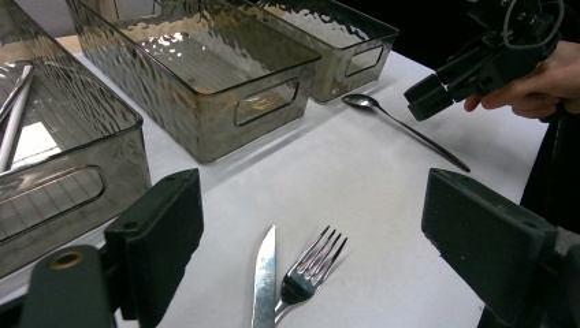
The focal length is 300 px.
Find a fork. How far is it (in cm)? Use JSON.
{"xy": [305, 278], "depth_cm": 21.4}
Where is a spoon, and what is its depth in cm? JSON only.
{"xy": [359, 100], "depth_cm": 40.1}
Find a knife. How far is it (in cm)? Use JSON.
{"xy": [264, 278], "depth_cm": 20.8}
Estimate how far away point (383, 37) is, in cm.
39.5
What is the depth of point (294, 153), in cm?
31.1
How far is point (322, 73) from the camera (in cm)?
36.3
